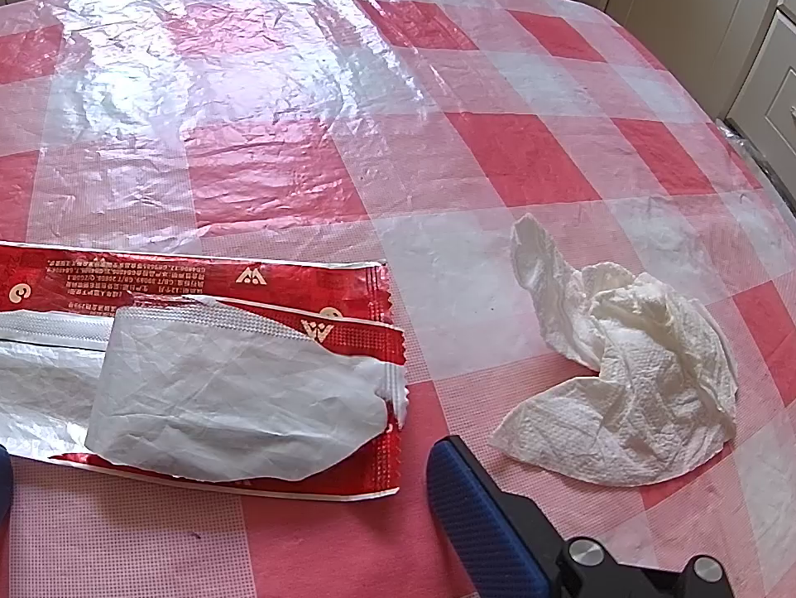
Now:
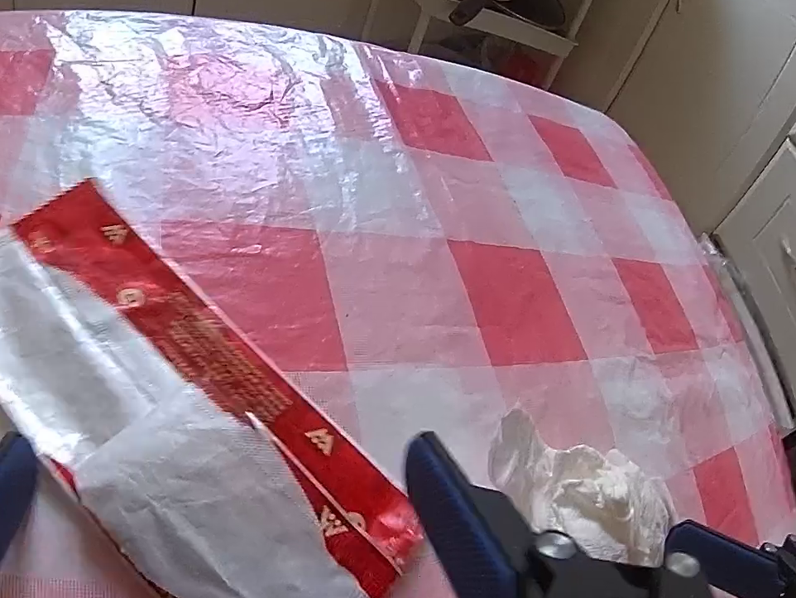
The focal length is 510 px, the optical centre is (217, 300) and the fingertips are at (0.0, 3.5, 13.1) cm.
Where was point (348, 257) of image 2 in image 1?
[354, 134]
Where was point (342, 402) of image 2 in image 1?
[368, 245]
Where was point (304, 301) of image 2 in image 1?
[320, 171]
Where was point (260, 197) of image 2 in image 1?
[267, 100]
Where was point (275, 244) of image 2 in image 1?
[286, 133]
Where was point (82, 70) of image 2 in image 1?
[90, 34]
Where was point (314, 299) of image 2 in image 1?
[329, 169]
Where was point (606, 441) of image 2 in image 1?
[635, 267]
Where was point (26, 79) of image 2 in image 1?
[42, 50]
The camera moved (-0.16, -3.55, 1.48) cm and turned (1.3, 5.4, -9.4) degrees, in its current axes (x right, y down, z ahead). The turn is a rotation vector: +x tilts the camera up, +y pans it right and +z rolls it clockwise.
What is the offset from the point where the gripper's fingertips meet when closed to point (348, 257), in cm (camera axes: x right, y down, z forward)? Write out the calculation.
Same point in image 1: (354, 134)
Lens distortion: too large to triangulate
Estimated depth: about 17.1 cm
Right of the camera = (x - centre x) * depth / focal length = (348 - 217) * 17.1 / 510 = 4.4 cm
Down from the camera = (y - centre y) * depth / focal length = (257 - 300) * 17.1 / 510 = -1.4 cm
Offset = (right, down, depth) - fingertips = (4.4, -1.4, 17.1) - (0.0, 3.5, 13.1) = (4.4, -4.9, 4.0) cm
Is that point where the fingertips would close? no
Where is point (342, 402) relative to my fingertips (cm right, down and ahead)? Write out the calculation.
Same point in image 1: (368, 245)
Lens distortion: small
With the camera's turn undone = (368, 245) rotated by (-1.3, -5.4, 9.4) degrees = (323, 279)
Parallax in y = 279 - 402 = -123 px
Pixels from centre = 279 - 300 = -21 px
Depth = (focal length * move down - pixels from centre * move ahead) / parallax = (510 * (-3.55) - (-21) * 1.48) / (-123) = (-1810.5 - (-31.08)) / (-123) = -1779.42 / (-123) = 14.5 cm
Right of the camera: about 3.7 cm
Down from the camera: about 3.0 cm
Offset = (right, down, depth) - fingertips = (3.7, 3.0, 14.5) - (0.0, 3.5, 13.1) = (3.7, -0.5, 1.4) cm
Is that point where the fingertips would close? maybe
